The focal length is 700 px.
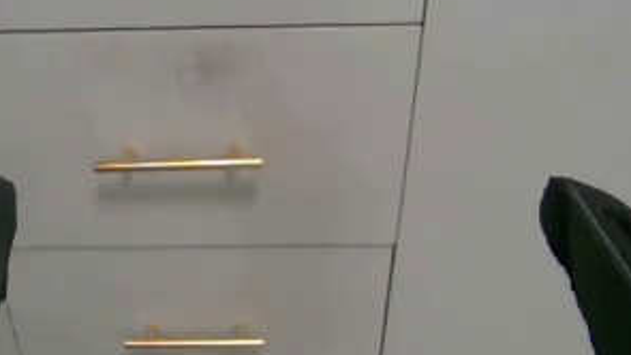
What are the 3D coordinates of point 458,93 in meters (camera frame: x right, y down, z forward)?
(0.132, -0.078, 0.679)

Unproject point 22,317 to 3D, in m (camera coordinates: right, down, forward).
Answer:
(-0.345, 0.165, 0.780)

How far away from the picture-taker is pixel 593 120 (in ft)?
2.351

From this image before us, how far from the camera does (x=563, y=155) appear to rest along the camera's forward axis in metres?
0.734

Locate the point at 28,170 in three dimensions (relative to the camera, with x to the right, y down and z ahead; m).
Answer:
(-0.285, -0.008, 0.667)

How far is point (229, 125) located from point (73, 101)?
0.485ft

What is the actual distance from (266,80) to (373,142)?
126 millimetres

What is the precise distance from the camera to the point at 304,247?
761 millimetres

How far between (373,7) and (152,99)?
214 mm

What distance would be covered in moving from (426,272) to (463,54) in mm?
263

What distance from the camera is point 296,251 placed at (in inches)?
30.04

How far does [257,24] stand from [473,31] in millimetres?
193

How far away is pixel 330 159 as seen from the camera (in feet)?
2.296

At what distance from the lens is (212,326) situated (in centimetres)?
81.2

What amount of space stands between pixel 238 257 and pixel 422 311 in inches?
9.26

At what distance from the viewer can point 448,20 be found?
637 millimetres

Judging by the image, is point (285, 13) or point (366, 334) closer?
point (285, 13)

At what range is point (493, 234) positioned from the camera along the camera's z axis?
30.82 inches

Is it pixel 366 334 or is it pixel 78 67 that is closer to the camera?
pixel 78 67

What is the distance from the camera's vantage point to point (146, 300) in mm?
781
